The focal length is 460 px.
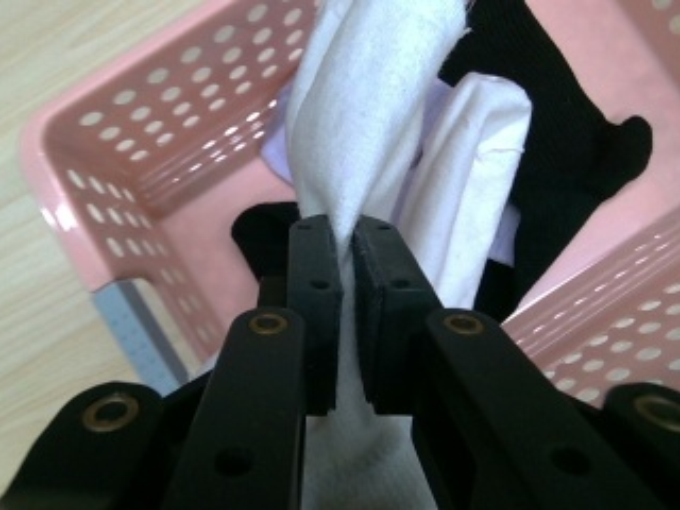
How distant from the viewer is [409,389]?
0.291ft

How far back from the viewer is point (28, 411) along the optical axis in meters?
0.230

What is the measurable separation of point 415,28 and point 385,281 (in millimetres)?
67

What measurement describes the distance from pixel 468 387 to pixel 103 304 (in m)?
0.134

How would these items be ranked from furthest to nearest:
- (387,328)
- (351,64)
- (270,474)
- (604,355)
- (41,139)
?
(604,355)
(41,139)
(351,64)
(387,328)
(270,474)

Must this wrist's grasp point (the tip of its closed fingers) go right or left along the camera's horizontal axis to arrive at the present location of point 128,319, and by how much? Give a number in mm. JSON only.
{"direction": "left", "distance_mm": 75}

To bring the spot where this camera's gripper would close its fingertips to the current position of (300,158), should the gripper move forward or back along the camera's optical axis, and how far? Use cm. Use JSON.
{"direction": "forward", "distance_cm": 2.9}

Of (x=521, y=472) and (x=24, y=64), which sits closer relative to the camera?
(x=521, y=472)

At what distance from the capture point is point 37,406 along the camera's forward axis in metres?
0.231

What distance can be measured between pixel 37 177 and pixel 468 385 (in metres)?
0.159

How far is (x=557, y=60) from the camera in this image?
0.245 m

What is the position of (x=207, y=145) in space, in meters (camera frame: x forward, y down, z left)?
(0.238, -0.058, 0.070)

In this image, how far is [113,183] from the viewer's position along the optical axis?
0.665 feet

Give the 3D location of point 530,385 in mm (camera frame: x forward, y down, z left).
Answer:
(63, 17, -25)

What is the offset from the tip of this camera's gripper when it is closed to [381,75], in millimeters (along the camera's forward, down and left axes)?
(4, -47, -8)

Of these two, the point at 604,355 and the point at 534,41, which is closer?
the point at 604,355

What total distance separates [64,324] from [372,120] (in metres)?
0.206

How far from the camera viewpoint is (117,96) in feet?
0.554

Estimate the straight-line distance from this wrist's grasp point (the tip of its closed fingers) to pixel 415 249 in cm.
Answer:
9.6

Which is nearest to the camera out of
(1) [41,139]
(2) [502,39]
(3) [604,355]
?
(1) [41,139]

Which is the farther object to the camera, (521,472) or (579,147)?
(579,147)

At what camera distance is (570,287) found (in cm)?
24.8

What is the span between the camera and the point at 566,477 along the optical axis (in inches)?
1.94

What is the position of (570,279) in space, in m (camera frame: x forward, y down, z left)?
(0.248, 0.013, -0.120)

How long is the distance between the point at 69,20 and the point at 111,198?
4.91 inches

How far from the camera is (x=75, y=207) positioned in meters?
0.156

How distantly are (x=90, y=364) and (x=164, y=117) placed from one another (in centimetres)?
13.5
